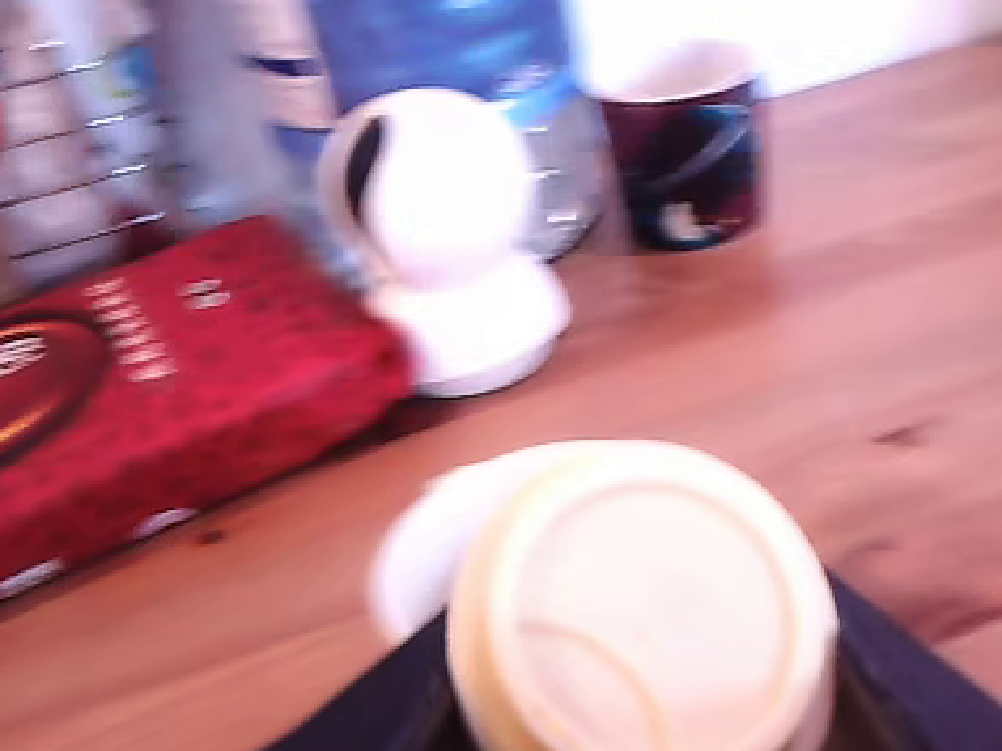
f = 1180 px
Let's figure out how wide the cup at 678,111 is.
68 millimeters
